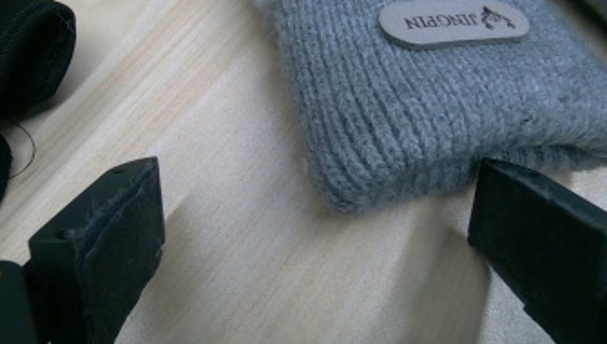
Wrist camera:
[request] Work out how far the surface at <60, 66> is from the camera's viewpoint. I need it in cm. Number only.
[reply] 10.9
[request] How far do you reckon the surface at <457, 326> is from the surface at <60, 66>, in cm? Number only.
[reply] 12.8
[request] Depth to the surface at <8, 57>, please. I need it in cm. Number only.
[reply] 9.6
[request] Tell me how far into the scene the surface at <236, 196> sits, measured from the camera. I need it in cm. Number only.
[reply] 11.0
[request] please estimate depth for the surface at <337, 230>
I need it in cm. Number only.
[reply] 10.7
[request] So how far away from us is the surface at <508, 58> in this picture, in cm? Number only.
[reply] 9.5
